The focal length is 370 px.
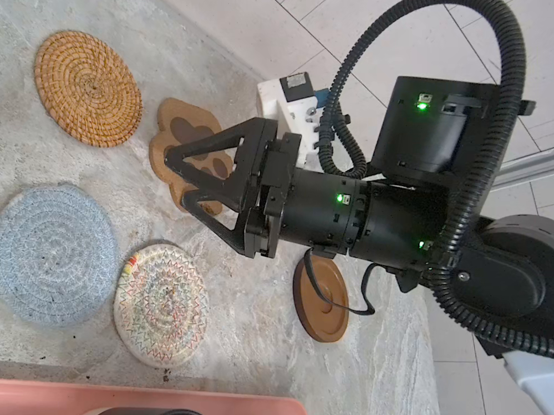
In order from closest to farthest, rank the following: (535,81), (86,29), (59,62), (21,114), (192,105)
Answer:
(21,114)
(59,62)
(86,29)
(192,105)
(535,81)

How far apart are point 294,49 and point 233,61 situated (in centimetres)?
9.4

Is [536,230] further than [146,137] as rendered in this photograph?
No

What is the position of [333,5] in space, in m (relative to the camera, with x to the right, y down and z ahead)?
(0.059, -0.230, 0.521)

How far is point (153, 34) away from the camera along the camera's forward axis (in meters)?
0.414

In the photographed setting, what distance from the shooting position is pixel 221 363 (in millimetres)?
368

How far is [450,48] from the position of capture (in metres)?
0.608

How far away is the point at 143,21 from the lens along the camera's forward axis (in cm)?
40.9

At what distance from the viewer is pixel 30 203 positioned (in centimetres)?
24.8

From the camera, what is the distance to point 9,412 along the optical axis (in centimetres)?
20.1

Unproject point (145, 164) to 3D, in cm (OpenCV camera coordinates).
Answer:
(-13.1, -4.0, 35.6)

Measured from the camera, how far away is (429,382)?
2.413 ft

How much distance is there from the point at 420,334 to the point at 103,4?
0.703 m

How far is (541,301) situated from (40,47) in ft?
1.296

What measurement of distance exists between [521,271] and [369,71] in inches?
17.01

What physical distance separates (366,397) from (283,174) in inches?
15.97

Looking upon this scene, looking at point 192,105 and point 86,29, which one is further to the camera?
point 192,105

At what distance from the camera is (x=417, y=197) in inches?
12.08

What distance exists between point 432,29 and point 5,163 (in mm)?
539

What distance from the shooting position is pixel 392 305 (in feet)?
2.300

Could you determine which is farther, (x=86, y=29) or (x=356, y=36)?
(x=356, y=36)

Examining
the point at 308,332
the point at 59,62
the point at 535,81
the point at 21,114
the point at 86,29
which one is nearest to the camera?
the point at 21,114

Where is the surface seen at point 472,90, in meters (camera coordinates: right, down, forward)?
(0.107, -0.062, 0.271)
